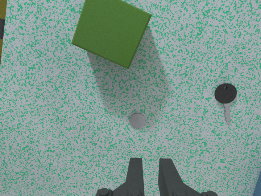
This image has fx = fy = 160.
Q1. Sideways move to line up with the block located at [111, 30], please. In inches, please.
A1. 1.2 in left

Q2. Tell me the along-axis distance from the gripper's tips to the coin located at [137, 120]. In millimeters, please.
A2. 91 mm

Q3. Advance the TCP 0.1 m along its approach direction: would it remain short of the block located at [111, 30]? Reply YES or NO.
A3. NO

